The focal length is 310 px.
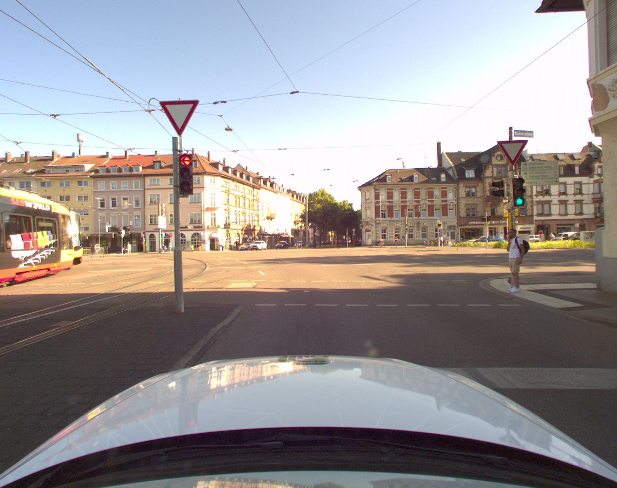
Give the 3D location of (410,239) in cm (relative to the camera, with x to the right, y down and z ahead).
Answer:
(1861, -83, 5784)

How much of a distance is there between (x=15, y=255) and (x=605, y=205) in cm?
1740

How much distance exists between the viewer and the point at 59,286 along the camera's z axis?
33.1 feet

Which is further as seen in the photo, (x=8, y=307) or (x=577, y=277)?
(x=577, y=277)

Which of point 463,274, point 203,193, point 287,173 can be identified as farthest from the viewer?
point 203,193

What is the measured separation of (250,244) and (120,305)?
173ft

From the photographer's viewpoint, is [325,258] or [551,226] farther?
[551,226]

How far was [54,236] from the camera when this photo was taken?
1289 cm

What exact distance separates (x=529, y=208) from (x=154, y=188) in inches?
2729

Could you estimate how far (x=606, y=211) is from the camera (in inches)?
303

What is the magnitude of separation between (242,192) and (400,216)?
33582 mm

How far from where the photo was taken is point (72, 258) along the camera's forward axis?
1461 cm

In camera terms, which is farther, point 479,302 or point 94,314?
point 479,302

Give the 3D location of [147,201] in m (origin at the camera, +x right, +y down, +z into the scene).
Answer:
(-30.18, -7.78, 57.19)

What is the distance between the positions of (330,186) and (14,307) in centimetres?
1968

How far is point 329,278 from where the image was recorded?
37.5 ft

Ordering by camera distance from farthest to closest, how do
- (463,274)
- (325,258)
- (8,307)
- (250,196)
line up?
(250,196), (325,258), (463,274), (8,307)

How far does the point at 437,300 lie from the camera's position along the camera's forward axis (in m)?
7.58

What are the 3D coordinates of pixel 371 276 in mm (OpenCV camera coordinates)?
(2380, 1221, 11967)

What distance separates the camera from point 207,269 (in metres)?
15.7

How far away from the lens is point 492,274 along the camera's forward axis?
40.7 ft

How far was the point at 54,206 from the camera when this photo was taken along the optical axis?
507 inches

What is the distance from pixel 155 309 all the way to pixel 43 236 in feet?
30.3
